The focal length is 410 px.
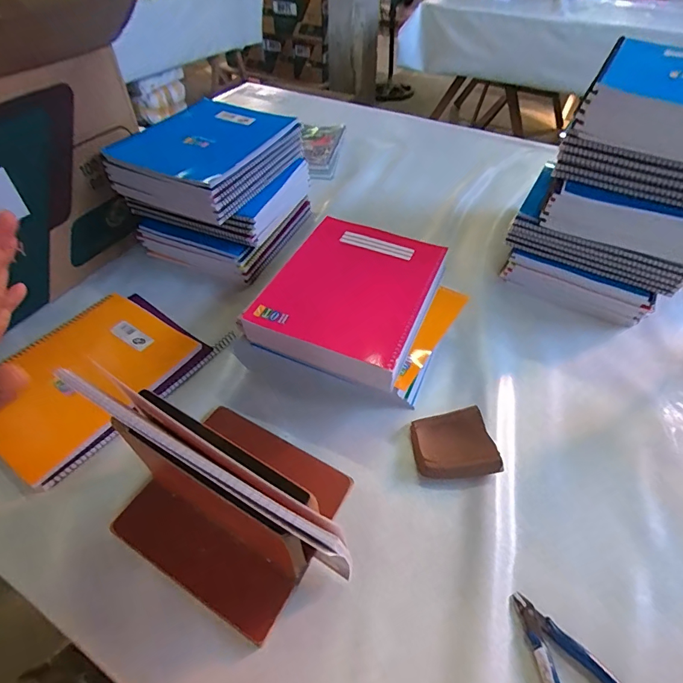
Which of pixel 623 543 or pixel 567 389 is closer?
pixel 623 543

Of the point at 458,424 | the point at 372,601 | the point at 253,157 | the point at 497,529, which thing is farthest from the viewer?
the point at 253,157

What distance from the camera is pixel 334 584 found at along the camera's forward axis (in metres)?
0.408

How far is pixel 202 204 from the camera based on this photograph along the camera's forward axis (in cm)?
61.6

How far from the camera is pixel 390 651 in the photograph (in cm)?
37.3

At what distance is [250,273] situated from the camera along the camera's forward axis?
2.326ft

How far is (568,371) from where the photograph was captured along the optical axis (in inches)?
23.33

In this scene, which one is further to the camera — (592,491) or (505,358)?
(505,358)

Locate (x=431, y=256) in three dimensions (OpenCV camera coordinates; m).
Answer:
(0.132, -0.124, 0.597)

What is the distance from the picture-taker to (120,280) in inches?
28.05

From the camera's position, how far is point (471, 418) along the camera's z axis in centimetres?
51.5

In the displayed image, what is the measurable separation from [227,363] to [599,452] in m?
0.510

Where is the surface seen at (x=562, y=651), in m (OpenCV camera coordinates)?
(0.204, 0.285, 0.374)

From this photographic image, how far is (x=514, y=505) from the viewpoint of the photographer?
453 mm

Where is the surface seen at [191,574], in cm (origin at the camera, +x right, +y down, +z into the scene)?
(-15.5, 24.0, 41.8)

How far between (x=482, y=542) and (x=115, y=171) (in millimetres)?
749

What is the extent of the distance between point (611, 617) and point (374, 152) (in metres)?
1.006

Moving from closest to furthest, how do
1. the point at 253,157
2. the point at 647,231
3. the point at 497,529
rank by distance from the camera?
the point at 497,529, the point at 647,231, the point at 253,157

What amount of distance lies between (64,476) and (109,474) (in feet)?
0.156

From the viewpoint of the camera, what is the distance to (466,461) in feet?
1.541

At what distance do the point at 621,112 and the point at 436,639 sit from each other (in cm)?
64.4

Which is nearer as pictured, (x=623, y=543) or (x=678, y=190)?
(x=623, y=543)

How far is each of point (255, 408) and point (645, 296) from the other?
0.607 meters
